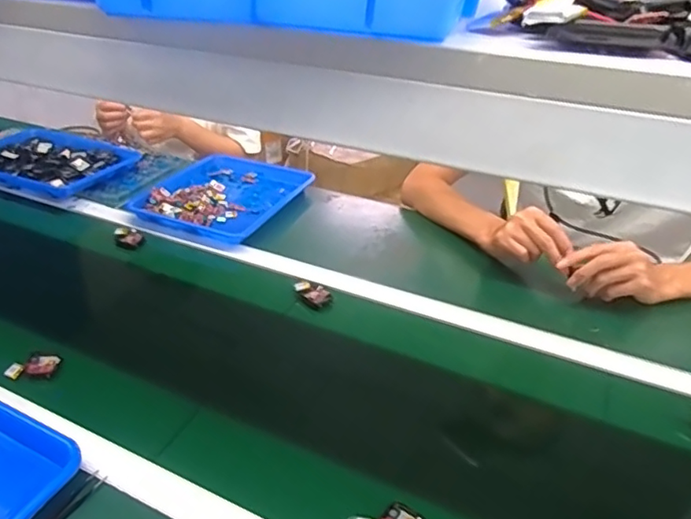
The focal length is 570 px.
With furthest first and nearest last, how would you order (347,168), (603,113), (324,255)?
(347,168)
(324,255)
(603,113)

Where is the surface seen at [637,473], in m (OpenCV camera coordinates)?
(0.531, 0.404, 1.154)

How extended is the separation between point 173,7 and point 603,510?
122.5cm

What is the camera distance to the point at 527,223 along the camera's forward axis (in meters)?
0.881

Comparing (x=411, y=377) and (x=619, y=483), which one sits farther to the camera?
(x=411, y=377)

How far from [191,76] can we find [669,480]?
45.56 inches

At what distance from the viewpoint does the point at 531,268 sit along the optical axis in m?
0.955

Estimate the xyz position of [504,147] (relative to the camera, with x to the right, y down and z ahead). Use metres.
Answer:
(0.072, -0.052, 0.293)

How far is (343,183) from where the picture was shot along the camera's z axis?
2.516m

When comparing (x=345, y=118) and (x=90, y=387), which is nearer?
(x=345, y=118)

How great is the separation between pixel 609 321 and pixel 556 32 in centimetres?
69.5

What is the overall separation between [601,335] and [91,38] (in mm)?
783

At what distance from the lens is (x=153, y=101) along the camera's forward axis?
35.5 centimetres

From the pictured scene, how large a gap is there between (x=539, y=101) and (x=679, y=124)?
5.4 centimetres

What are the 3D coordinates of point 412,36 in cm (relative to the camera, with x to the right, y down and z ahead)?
(2.8, -10.3, 28.6)

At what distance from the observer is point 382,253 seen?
3.161 ft

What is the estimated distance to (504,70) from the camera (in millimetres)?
281

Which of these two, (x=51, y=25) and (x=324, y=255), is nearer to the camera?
(x=51, y=25)

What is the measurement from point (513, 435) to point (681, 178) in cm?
95.1

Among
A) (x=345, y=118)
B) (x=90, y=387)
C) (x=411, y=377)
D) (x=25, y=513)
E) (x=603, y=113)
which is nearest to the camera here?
(x=603, y=113)

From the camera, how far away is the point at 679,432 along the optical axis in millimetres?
694

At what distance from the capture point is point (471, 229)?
975 millimetres

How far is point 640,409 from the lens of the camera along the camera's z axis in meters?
0.708
